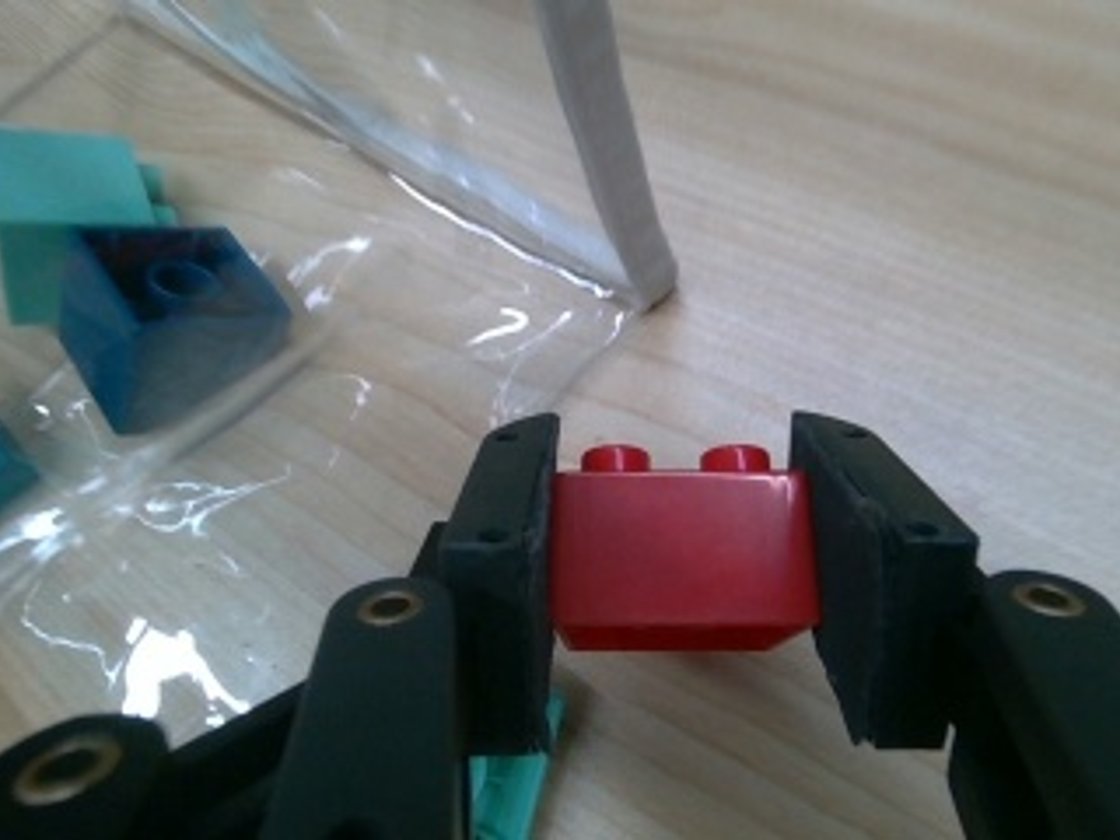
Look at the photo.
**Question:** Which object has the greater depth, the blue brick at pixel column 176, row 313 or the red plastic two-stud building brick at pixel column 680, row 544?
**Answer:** The blue brick.

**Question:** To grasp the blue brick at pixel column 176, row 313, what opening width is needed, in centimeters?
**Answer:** About 3.9 centimeters.

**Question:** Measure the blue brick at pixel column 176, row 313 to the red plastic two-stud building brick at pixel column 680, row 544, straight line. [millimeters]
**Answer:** About 115 millimeters.

